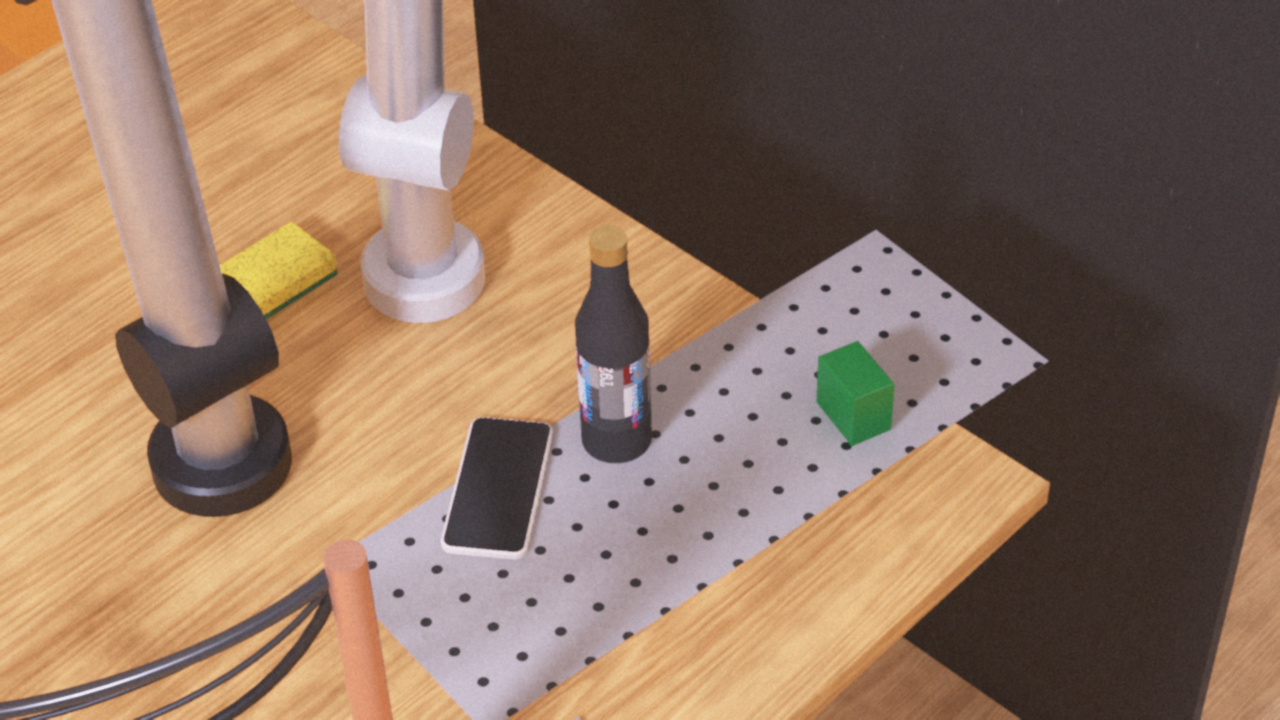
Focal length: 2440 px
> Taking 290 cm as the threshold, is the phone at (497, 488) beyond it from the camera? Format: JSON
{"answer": false}
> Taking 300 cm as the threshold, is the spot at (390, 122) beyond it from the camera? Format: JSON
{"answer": false}
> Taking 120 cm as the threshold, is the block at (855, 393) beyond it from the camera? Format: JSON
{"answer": true}
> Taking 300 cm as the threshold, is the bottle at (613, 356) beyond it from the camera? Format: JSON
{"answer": false}
